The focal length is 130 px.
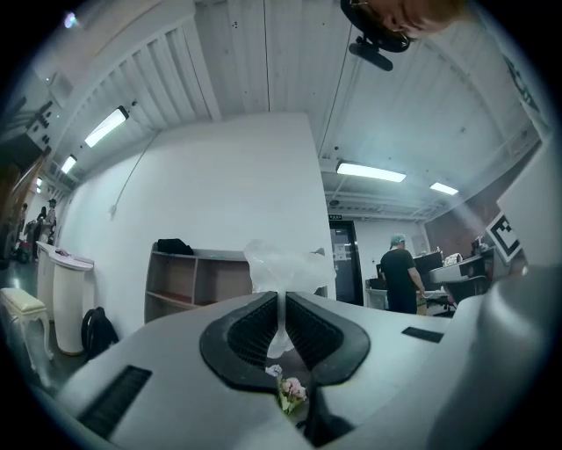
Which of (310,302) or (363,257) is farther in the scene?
(363,257)

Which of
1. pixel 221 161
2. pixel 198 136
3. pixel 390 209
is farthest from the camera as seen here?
pixel 390 209

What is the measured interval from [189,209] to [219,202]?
223 millimetres

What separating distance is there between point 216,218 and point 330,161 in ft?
6.305

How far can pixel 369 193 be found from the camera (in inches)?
99.74

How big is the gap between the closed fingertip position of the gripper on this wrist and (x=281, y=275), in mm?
12

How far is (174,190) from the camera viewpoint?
83.6cm

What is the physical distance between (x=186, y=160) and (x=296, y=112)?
1.282 meters

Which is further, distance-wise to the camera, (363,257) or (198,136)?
(363,257)

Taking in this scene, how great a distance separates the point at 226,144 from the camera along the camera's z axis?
100.5 cm

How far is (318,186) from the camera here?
836 millimetres

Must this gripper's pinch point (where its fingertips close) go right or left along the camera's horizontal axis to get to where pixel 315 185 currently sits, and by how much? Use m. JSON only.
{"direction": "right", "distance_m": 0.229}

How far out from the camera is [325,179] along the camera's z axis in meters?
2.342

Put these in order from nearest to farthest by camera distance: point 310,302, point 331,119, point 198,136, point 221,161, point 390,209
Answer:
point 310,302 < point 221,161 < point 198,136 < point 331,119 < point 390,209

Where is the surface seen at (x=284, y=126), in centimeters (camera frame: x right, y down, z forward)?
(5.1, -96.8, 111.3)

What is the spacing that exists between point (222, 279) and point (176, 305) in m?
0.331

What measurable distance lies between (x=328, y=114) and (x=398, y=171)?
1.265 meters

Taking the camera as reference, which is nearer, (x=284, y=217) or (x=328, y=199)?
(x=284, y=217)

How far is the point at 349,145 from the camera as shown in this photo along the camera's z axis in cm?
161.6

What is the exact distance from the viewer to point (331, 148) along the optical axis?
5.597 feet

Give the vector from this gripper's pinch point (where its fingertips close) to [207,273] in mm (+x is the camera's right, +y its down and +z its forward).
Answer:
(-372, 192, 490)

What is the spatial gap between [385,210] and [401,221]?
1.146 meters

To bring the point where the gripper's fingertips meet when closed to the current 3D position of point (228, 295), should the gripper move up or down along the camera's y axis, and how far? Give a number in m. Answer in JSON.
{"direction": "down", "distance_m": 0.299}

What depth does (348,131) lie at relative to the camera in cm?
141.6

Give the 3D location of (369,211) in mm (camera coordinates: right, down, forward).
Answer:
(2558, -401, 3360)

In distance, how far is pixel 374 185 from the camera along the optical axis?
2.305 metres

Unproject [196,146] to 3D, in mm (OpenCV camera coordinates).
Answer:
(-791, -750, 1024)
